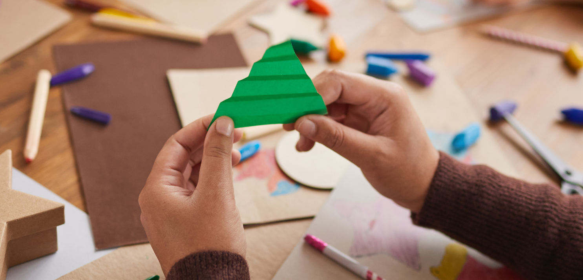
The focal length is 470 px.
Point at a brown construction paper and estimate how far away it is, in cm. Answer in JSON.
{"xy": [129, 123], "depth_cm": 47.5}
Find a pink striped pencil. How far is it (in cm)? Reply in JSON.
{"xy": [525, 39], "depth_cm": 67.3}
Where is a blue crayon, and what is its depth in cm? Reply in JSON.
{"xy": [400, 55], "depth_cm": 60.9}
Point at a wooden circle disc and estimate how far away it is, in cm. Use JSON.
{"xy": [310, 163], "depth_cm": 48.0}
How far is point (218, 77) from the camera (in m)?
0.538
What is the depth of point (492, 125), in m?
0.555
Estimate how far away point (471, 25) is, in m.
0.697
